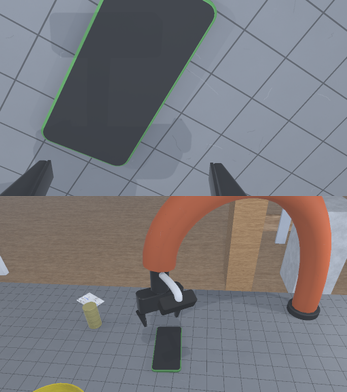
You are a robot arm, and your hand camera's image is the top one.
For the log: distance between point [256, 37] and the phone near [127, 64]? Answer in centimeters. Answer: I'd say 9.4cm.
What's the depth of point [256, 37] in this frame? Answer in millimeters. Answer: About 241mm from the camera.
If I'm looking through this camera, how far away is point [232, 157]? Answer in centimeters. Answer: The depth is 29.0cm.
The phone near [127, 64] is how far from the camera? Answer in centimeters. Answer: Around 23.4cm.
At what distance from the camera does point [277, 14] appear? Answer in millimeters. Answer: Roughly 234mm from the viewpoint.
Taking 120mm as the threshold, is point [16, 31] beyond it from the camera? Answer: Yes
